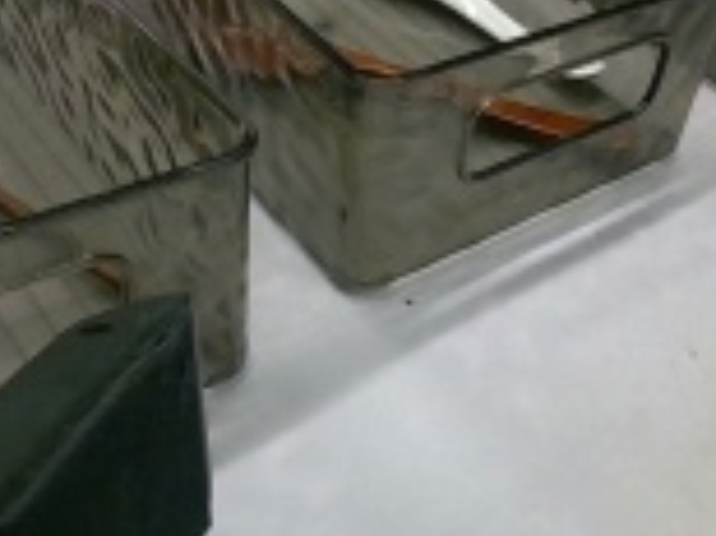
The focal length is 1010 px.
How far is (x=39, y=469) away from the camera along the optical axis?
0.235 feet

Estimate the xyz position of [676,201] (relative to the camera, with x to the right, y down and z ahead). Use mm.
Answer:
(113, -24, 343)

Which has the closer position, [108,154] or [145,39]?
[145,39]

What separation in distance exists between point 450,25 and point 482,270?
0.463 feet

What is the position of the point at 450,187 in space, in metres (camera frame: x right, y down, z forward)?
(0.028, -0.023, 0.290)

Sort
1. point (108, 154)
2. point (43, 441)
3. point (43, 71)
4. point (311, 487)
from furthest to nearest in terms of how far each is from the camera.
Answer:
1. point (43, 71)
2. point (108, 154)
3. point (311, 487)
4. point (43, 441)

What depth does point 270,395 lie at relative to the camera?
0.273 meters

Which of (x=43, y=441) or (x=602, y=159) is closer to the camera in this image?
(x=43, y=441)

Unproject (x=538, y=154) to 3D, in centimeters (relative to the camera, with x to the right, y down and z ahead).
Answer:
(5.6, -3.5, 30.7)

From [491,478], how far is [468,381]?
1.27 inches

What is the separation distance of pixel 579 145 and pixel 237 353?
128mm

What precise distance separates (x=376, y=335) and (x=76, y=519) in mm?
217

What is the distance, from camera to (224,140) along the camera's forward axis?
0.241 meters

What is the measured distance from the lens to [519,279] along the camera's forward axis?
0.310 metres

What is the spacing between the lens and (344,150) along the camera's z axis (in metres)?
0.267

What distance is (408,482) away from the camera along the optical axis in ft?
0.837

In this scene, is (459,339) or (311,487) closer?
(311,487)

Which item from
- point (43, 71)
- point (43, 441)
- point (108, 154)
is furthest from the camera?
point (43, 71)

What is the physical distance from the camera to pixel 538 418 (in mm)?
272

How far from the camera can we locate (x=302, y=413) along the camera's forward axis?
0.269 meters

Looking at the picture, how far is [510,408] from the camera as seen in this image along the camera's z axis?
27.3 centimetres

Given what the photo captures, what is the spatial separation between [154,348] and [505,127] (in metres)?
0.282

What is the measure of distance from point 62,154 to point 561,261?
162 millimetres
